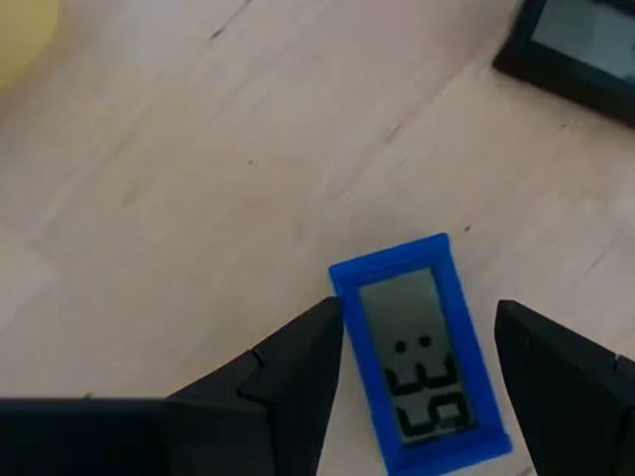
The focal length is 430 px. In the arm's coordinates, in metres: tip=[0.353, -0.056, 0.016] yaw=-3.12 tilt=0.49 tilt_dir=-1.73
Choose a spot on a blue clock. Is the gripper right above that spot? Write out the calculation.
Blue clock: at (417, 353)
Spot straight below the gripper: (412, 315)
Gap right in the picture ≈ 0.002 m
Gap up in the picture ≈ -0.011 m
Picture right, in the arm's axes = (cos(yaw), sin(yaw)) = (cos(-3.12), sin(-3.12)) = (-1.000, -0.022)
Picture up, in the arm's axes = (-sin(yaw), cos(yaw)) = (0.022, -1.000)
Move = gap right × picture right + gap up × picture up = 0.002 × (-1.000, -0.022) + (-0.011) × (0.022, -1.000) = (-0.002, 0.011) m
New position = tip + move = (0.353, -0.056) + (-0.002, 0.011) = (0.351, -0.045) m
Distance to move = √((-0.002)² + 0.011²) = 0.011 m
Lined up (within 0.02 m)? 0.011 < 0.02, so yes
